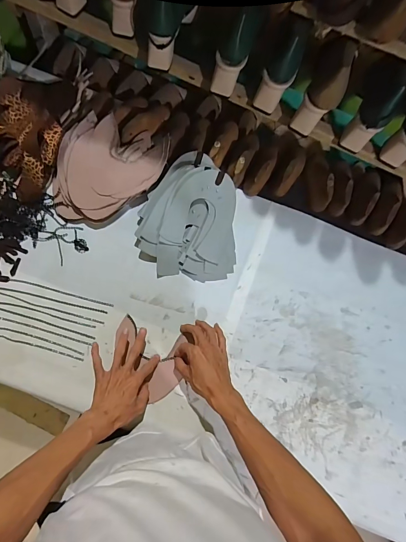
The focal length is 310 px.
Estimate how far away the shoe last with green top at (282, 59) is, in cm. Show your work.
Edges: (305, 19), (260, 111)
Physical size ≈ 18.4 cm
Apparent size = √((305 - 260)² + (111 - 19)²) = 102 px
Distance = focal length × physical size / apparent size = 310 × 18.4 / 102 = 55.9 cm
